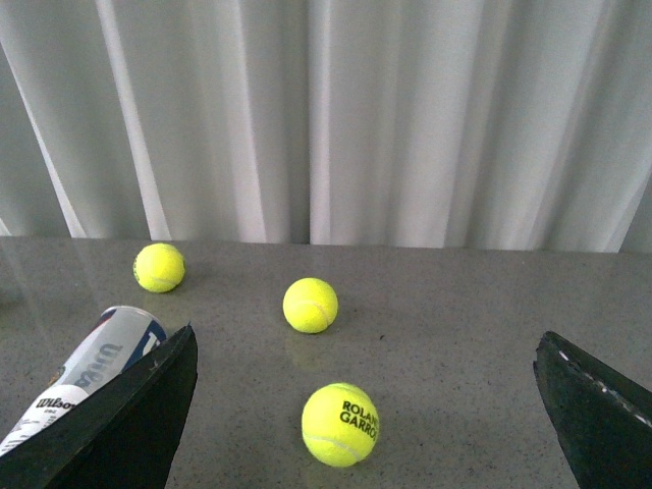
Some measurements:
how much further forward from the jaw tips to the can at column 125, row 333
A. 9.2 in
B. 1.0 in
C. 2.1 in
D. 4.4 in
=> A. 9.2 in
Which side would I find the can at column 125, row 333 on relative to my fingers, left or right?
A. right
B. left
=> B. left
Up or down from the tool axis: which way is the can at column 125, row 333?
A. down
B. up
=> A. down
